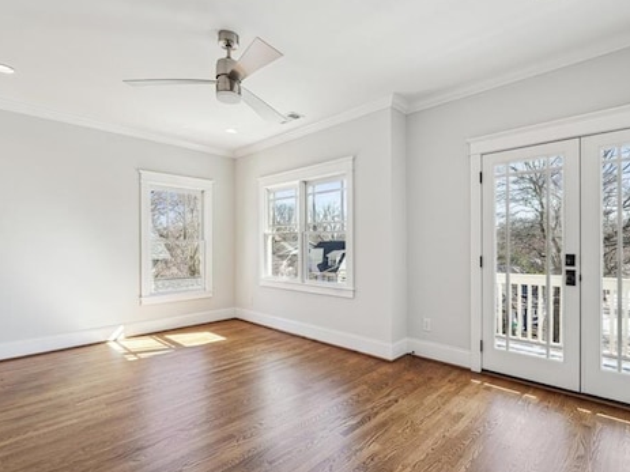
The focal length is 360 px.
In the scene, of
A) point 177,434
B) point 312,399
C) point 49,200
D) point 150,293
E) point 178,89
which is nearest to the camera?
point 177,434

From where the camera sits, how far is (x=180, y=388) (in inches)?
123

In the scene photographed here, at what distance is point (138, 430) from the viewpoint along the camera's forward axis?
8.06 feet

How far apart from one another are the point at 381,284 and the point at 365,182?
3.72 ft

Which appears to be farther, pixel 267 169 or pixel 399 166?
pixel 267 169

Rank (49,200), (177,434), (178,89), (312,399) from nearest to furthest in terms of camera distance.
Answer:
(177,434) < (312,399) < (178,89) < (49,200)

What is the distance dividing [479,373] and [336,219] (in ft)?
7.43

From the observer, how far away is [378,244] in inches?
151

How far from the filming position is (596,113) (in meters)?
2.60

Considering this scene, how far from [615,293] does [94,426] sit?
3810 millimetres

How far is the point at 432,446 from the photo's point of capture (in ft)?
6.95

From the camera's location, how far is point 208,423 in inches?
98.8

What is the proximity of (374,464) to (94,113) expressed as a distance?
456 cm

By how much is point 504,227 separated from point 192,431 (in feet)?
9.57

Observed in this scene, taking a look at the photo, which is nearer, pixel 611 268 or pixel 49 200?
pixel 611 268

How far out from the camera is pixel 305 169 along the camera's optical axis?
4.63 metres

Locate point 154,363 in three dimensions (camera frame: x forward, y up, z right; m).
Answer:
(3.79, -1.30, -1.61)

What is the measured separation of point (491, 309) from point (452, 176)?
4.36 ft

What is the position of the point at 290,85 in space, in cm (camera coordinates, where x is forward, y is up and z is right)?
(344, 143, -22)

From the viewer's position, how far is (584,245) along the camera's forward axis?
2.64 m

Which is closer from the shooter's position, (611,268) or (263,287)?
(611,268)

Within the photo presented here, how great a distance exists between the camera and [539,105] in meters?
2.93

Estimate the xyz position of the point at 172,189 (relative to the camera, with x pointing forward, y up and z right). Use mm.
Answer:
(5308, 657, -2009)
